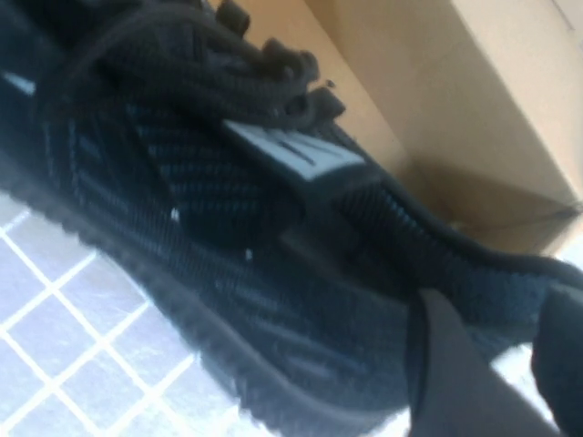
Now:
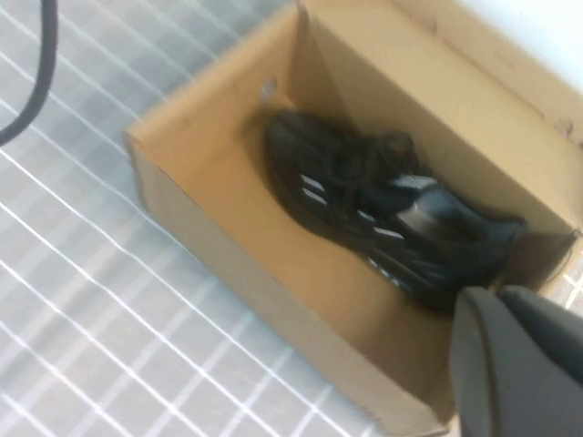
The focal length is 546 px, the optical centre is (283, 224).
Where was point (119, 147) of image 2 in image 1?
out of view
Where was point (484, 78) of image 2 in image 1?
out of view
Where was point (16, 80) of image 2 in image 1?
out of view
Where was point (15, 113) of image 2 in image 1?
out of view
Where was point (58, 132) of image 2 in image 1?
out of view
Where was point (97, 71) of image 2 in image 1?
out of view
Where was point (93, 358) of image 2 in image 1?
out of view
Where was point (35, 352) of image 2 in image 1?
out of view
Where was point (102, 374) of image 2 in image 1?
out of view
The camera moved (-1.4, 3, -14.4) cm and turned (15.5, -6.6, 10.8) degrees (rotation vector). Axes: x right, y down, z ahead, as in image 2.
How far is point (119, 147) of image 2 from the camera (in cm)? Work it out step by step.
Match in image 1: out of view, so can't triangulate
Estimated depth ≈ 56.8 cm
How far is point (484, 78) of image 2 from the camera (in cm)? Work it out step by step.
Match in image 1: out of view, so can't triangulate
Estimated depth ≈ 60.9 cm
